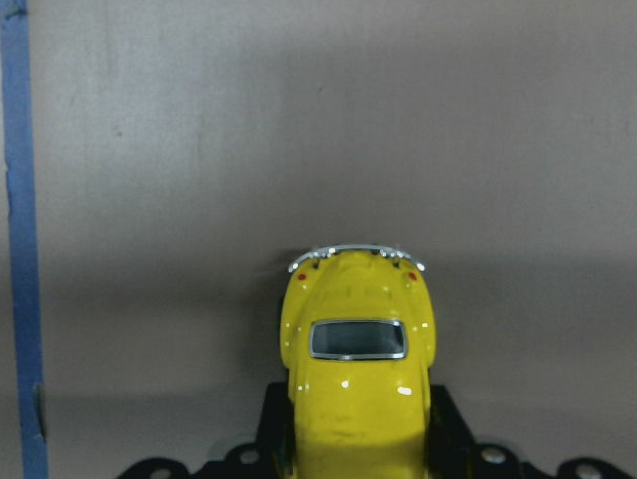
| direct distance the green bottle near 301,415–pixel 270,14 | No green bottle in view |
| the car observed depth | 130 millimetres |
| estimated depth of pixel 179,361 | 169 millimetres |
| range to pixel 170,157 | 160 millimetres |
